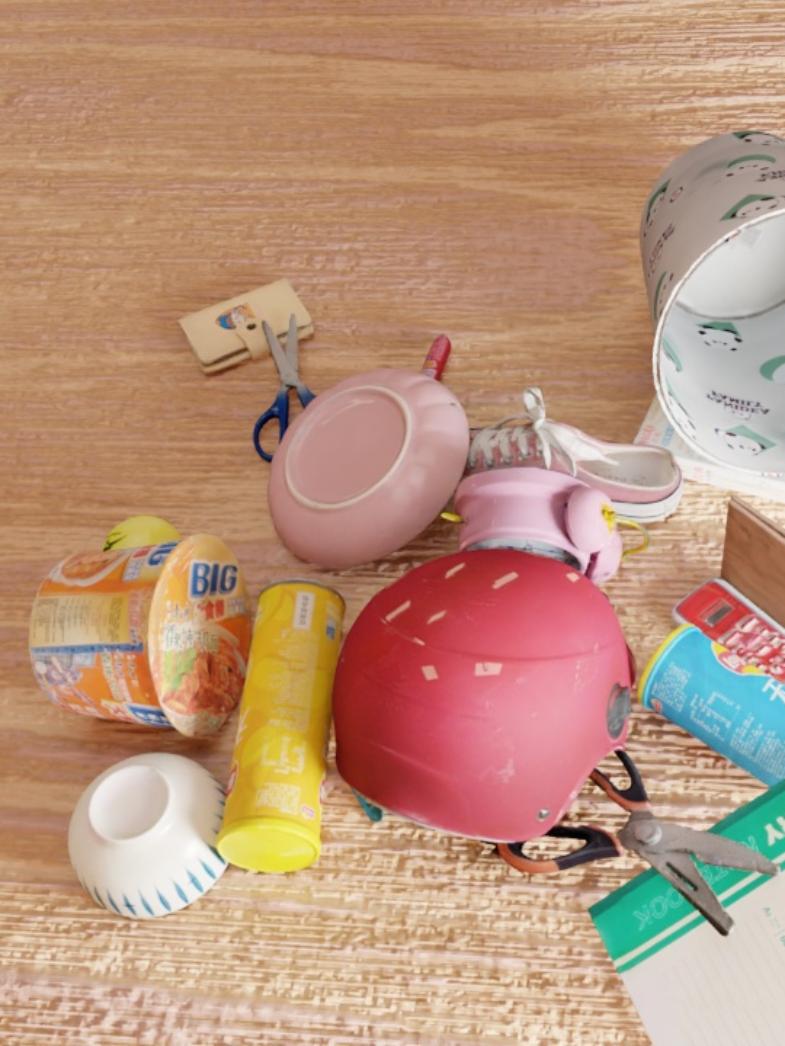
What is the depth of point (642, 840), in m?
0.907
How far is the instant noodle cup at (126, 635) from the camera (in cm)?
100.1
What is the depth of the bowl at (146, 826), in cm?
94.1
